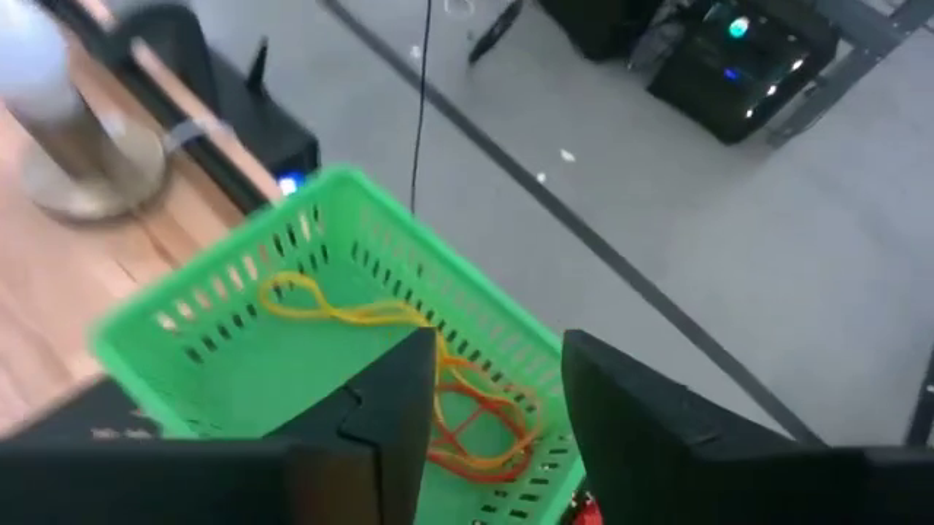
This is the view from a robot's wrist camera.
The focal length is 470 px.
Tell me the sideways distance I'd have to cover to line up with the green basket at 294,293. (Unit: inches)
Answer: left 3.5
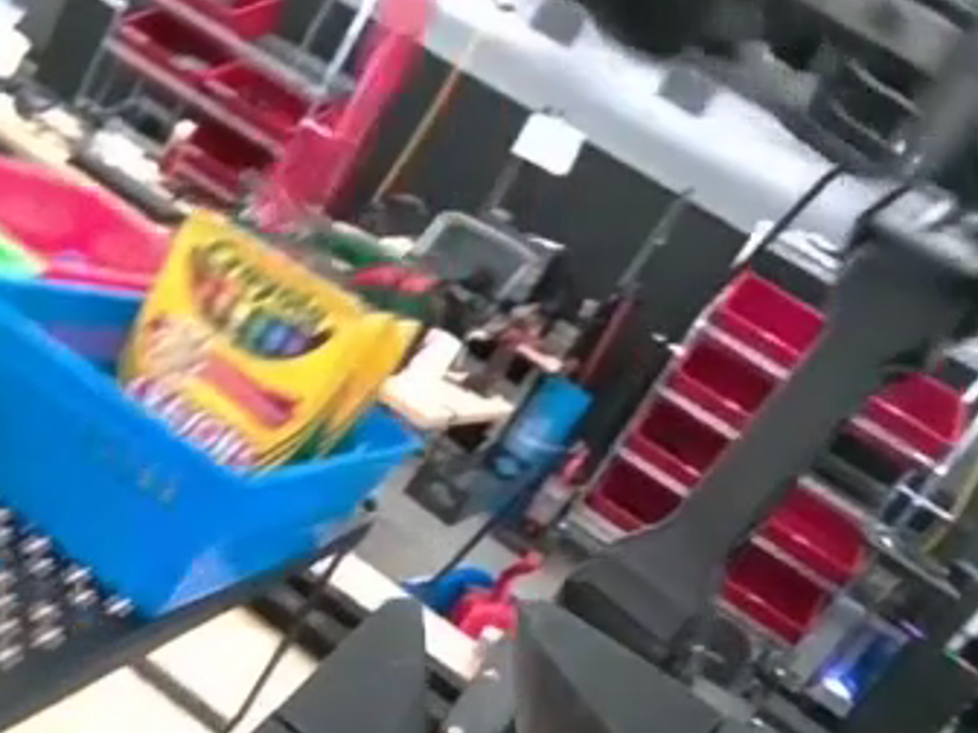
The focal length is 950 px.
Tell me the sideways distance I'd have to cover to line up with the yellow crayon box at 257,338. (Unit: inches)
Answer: left 2.1
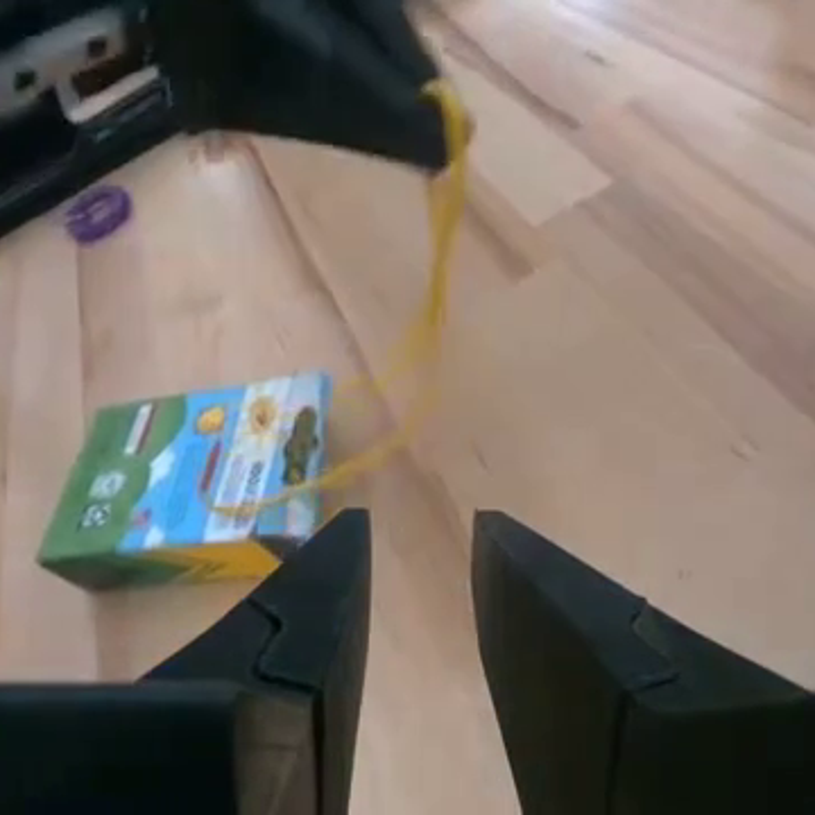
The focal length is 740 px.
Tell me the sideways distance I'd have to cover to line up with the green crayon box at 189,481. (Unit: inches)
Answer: left 3.0
